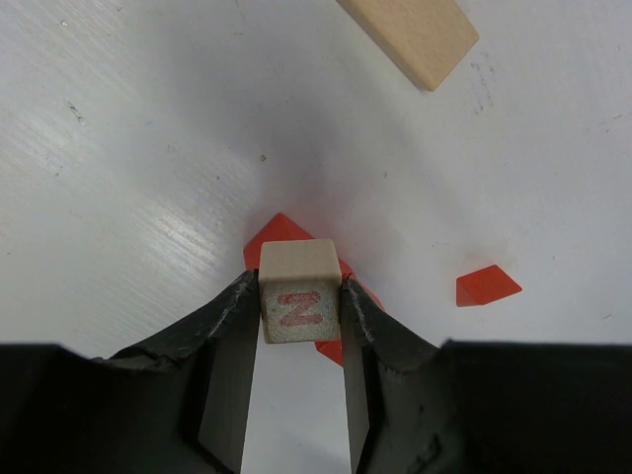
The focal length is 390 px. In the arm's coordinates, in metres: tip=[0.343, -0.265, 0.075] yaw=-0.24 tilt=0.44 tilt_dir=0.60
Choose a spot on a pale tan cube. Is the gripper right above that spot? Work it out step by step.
Pale tan cube: at (301, 301)
Where the gripper would land: (300, 283)
Offset right in the picture ≈ -0.002 m
Offset up in the picture ≈ 0.000 m
Picture right, in the arm's axes = (cos(yaw), sin(yaw)) = (cos(-0.24), sin(-0.24)) = (0.971, -0.238)
Picture up, in the arm's axes = (-sin(yaw), cos(yaw)) = (0.238, 0.971)
Move = offset right × picture right + offset up × picture up = -0.002 × (0.971, -0.238) + 0.000 × (0.238, 0.971) = (-0.002, 0.000) m
New position = tip + move = (0.343, -0.265) + (-0.002, 0.000) = (0.341, -0.265) m
Distance to move = √((-0.002)² + 0.000²) = 0.002 m
Lined up (within 0.02 m)? 0.002 < 0.02, so yes
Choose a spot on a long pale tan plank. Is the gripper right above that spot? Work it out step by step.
Long pale tan plank: at (410, 34)
Where the gripper would land: (300, 283)
Offset right in the picture ≈ 0.058 m
Offset up in the picture ≈ 0.082 m
Picture right, in the arm's axes = (cos(yaw), sin(yaw)) = (cos(-0.24), sin(-0.24)) = (0.971, -0.238)
Picture up, in the arm's axes = (-sin(yaw), cos(yaw)) = (0.238, 0.971)
Move = offset right × picture right + offset up × picture up = 0.058 × (0.971, -0.238) + 0.082 × (0.238, 0.971) = (0.076, 0.066) m
New position = tip + move = (0.343, -0.265) + (0.076, 0.066) = (0.419, -0.199) m
Distance to move = √(0.076² + 0.066²) = 0.101 m
Lined up (within 0.02 m)? 0.101 ≥ 0.02, so no
